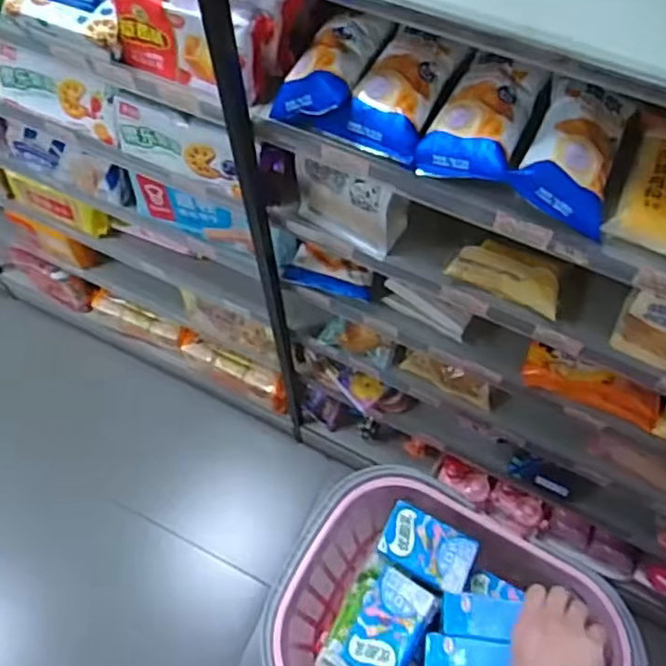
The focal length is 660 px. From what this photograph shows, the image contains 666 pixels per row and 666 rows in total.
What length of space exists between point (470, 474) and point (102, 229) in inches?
36.30

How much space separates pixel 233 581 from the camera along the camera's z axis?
1884 millimetres

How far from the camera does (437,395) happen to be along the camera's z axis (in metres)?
1.17

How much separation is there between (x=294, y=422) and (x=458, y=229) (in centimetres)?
92.0

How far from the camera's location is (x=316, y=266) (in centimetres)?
98.3

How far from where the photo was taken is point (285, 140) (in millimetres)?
735

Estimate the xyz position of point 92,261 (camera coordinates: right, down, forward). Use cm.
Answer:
(-53.8, -16.5, 148.2)

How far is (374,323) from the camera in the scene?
1005mm

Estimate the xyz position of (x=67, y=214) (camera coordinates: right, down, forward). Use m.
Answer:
(-0.521, -0.236, 1.286)

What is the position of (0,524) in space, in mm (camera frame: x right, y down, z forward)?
(-918, 515, 1955)

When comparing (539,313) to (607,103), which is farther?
(539,313)

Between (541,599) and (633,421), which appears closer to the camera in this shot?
(541,599)

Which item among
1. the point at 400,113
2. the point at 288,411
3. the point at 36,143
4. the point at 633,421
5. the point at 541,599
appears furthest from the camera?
the point at 288,411

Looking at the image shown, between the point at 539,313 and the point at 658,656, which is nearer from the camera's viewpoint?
the point at 539,313

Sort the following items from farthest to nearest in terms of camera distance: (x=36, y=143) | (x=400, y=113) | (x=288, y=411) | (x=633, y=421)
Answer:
(x=288, y=411)
(x=36, y=143)
(x=633, y=421)
(x=400, y=113)

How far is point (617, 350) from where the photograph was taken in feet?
2.59

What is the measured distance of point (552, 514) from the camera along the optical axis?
148.3cm

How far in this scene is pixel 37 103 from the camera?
0.94 m

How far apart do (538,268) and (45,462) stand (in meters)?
1.69

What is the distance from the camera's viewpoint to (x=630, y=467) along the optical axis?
1.10 meters

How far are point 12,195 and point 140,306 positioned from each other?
1.341 ft

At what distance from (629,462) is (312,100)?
788 millimetres

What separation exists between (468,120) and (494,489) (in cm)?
103.8
